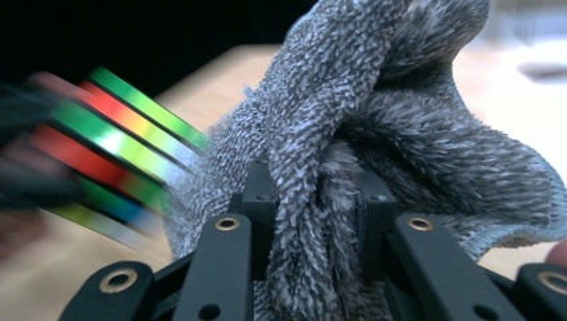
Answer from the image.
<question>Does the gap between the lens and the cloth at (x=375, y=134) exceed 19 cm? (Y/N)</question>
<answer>N</answer>
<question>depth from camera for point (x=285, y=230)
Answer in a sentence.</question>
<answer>Seen from the camera, point (x=285, y=230) lies at a depth of 7.6 cm.</answer>
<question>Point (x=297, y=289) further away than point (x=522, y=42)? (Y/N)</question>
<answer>N</answer>
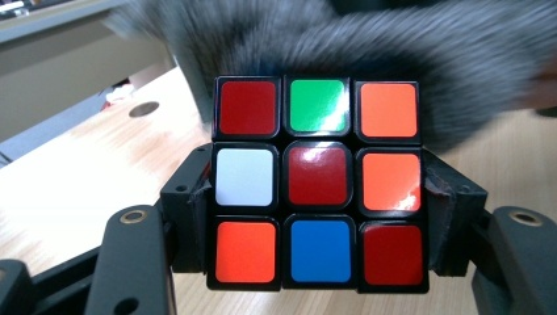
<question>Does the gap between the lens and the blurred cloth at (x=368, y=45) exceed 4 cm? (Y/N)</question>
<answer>Y</answer>
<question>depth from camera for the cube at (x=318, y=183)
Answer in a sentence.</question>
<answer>Seen from the camera, the cube at (x=318, y=183) lies at a depth of 8.1 cm.</answer>
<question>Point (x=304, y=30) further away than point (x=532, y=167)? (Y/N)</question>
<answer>N</answer>
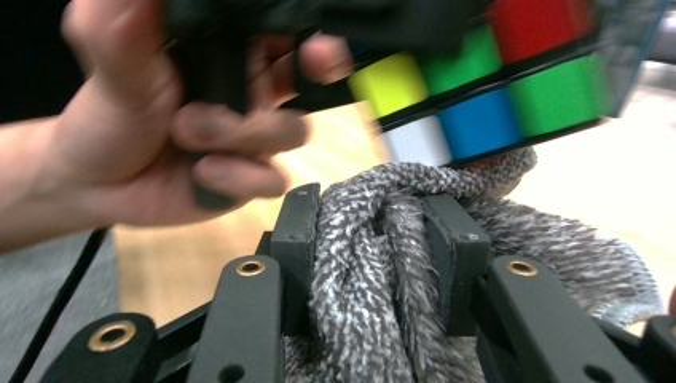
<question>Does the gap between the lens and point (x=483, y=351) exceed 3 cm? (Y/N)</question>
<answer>Y</answer>
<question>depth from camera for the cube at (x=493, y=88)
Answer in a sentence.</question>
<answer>Seen from the camera, the cube at (x=493, y=88) lies at a depth of 8.8 cm.</answer>
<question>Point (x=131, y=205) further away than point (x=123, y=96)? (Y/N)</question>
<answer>Y</answer>
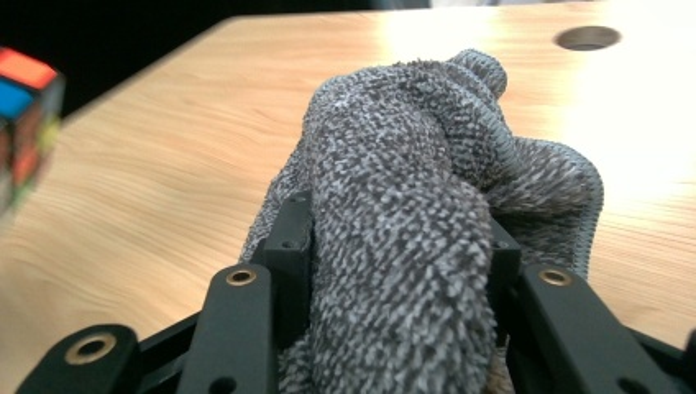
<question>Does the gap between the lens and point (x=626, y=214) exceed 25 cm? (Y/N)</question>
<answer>N</answer>
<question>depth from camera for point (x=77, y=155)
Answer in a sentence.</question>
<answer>Seen from the camera, point (x=77, y=155) lies at a depth of 39.1 cm.</answer>
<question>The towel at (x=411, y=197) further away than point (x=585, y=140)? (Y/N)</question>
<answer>N</answer>
